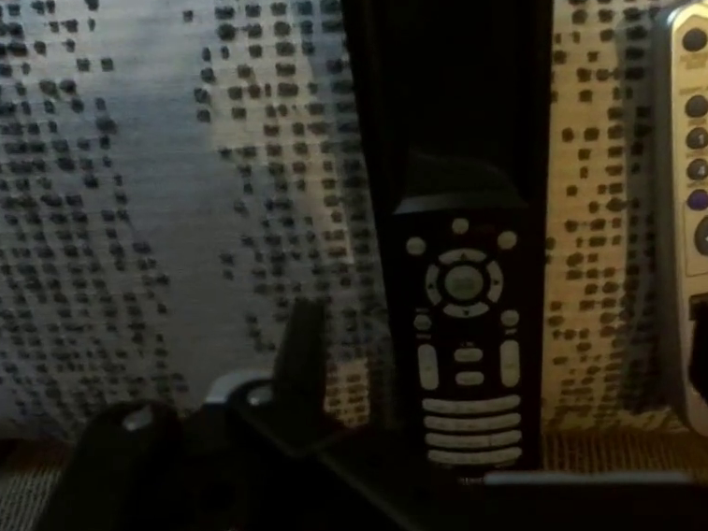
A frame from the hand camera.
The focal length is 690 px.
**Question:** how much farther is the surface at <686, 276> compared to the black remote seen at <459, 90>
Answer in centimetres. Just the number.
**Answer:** 3

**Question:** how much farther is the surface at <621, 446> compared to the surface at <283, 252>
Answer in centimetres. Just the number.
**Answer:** 8

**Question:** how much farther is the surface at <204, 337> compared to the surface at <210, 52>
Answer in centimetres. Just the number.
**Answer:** 4

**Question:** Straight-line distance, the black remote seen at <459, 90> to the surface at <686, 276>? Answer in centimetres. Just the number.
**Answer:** 11

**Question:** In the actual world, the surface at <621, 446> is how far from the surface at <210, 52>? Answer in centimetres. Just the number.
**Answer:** 26

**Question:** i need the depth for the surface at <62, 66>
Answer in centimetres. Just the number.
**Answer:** 24

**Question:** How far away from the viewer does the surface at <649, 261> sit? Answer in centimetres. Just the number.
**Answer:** 25

